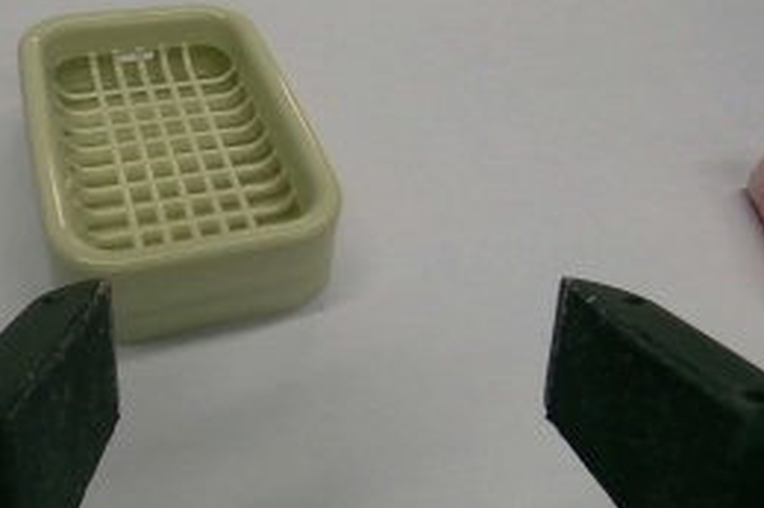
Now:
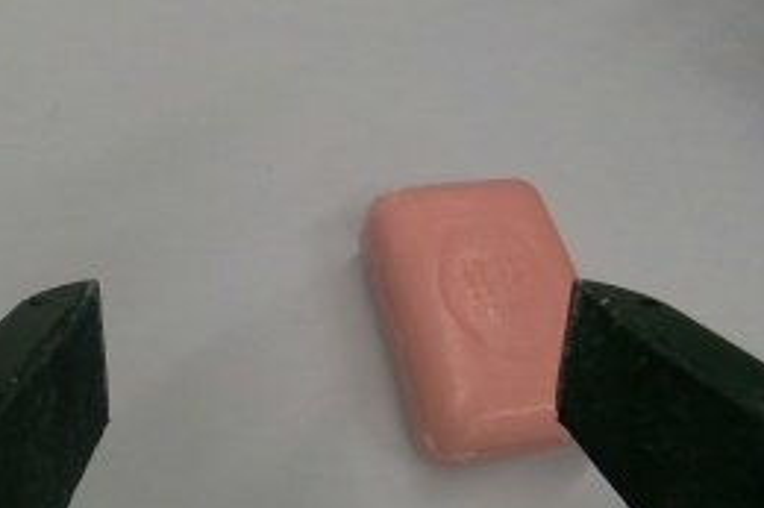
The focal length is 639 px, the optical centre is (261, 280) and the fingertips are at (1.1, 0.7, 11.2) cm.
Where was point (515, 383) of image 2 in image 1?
out of view
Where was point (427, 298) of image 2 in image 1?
out of view
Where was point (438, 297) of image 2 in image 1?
out of view
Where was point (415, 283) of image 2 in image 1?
out of view
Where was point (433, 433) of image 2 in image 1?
out of view
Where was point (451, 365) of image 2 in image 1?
out of view
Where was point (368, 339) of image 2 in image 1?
[756, 245]
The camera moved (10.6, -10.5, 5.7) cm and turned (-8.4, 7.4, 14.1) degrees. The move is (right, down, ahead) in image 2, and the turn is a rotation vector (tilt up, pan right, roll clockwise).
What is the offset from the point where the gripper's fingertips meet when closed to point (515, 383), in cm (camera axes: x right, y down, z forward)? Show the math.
Same point in image 1: out of view, so can't triangulate
Depth by eye ≈ 15.4 cm
Right of the camera = (x - centre x) * depth / focal length = (515 - 261) * 15.4 / 639 = 6.1 cm
Down from the camera = (y - centre y) * depth / focal length = (383 - 280) * 15.4 / 639 = 2.5 cm
Offset = (right, down, depth) - fingertips = (6.1, 2.5, 15.4) - (1.1, 0.7, 11.2) = (5.0, 1.8, 4.2) cm
Between the fingers? no
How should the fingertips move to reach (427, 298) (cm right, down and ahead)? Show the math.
Same point in image 1: out of view, so can't triangulate
Depth by eye ≈ 16.5 cm
Right of the camera = (x - centre x) * depth / focal length = (427 - 261) * 16.5 / 639 = 4.3 cm
Down from the camera = (y - centre y) * depth / focal length = (298 - 280) * 16.5 / 639 = 0.5 cm
Offset = (right, down, depth) - fingertips = (4.3, 0.5, 16.5) - (1.1, 0.7, 11.2) = (3.2, -0.2, 5.3) cm
Between the fingers? no
